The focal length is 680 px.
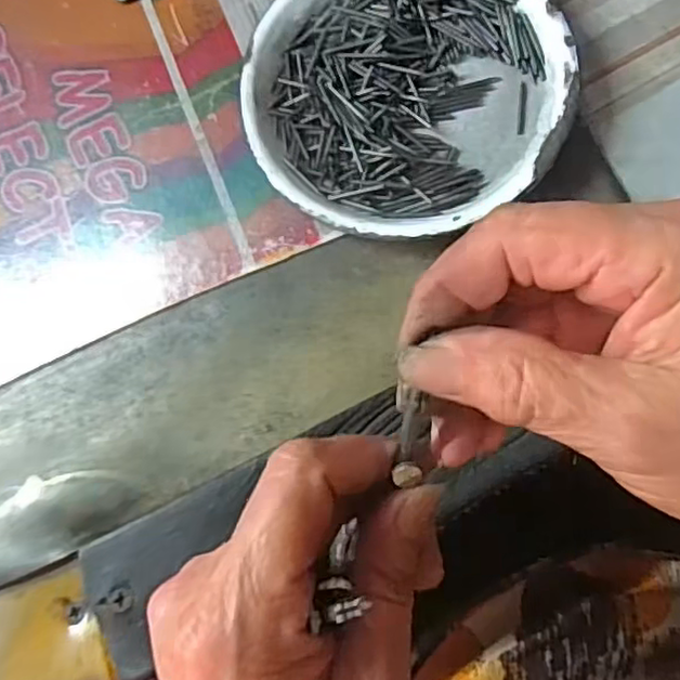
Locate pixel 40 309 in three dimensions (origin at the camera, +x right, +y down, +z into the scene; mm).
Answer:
(-114, -14, 299)

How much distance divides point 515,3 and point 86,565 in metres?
0.270

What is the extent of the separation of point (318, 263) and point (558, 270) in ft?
0.470

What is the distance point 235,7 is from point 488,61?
0.117m

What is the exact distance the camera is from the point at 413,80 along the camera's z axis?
271 mm

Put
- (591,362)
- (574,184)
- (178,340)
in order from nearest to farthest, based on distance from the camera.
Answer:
1. (591,362)
2. (574,184)
3. (178,340)

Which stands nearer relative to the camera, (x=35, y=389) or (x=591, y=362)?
(x=591, y=362)

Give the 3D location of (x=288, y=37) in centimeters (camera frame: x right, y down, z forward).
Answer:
(-2.0, -12.9, 28.9)

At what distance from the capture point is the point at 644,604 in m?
0.287

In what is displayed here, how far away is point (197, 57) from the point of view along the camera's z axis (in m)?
0.306

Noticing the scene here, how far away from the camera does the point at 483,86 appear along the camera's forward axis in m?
0.269

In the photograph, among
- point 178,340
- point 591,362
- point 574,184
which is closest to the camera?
point 591,362

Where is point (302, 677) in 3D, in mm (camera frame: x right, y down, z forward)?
(-6, 76, 167)

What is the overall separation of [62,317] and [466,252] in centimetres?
19.7

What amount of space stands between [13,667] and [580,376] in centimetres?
22.3

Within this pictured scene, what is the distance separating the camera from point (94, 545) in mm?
266

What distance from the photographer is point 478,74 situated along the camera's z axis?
0.885ft

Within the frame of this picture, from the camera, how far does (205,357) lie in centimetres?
28.0

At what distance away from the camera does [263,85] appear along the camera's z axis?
11.20 inches

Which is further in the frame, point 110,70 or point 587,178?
point 110,70

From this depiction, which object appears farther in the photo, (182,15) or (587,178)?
(182,15)

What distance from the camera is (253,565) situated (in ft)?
0.542

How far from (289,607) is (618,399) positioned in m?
0.088
